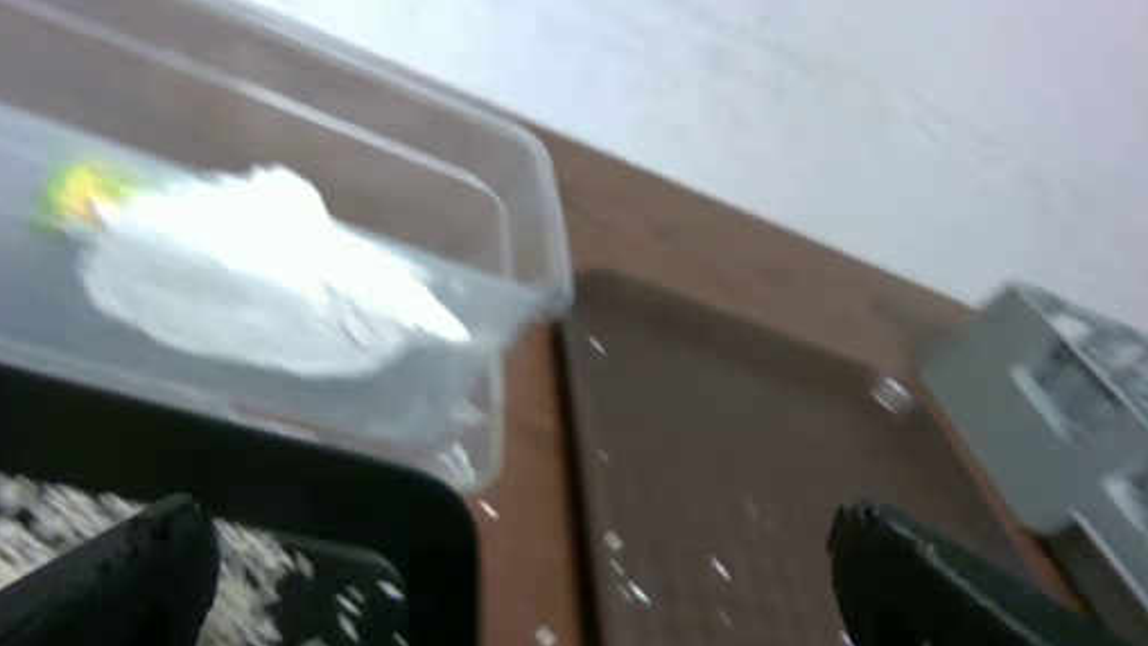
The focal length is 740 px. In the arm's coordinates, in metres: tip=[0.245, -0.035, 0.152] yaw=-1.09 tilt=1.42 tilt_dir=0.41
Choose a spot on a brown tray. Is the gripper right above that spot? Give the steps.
Brown tray: at (735, 434)
Going straight down, the gripper lands: below the image
Gap right in the image ≈ 0.211 m
Gap up in the image ≈ 0.231 m
Image right, in the arm's axes = (cos(yaw), sin(yaw)) = (cos(-1.09), sin(-1.09)) = (0.462, -0.887)
Image up, in the arm's axes = (-sin(yaw), cos(yaw)) = (0.887, 0.462)
Move = gap right × image right + gap up × image up = 0.211 × (0.462, -0.887) + 0.231 × (0.887, 0.462) = (0.302, -0.080) m
Goal = tip + move = (0.245, -0.035) + (0.302, -0.080) = (0.547, -0.115) m
Length of the move = √(0.302² + (-0.080)²) = 0.312 m
Lined up (within 0.02 m)? 0.312 ≥ 0.02, so no
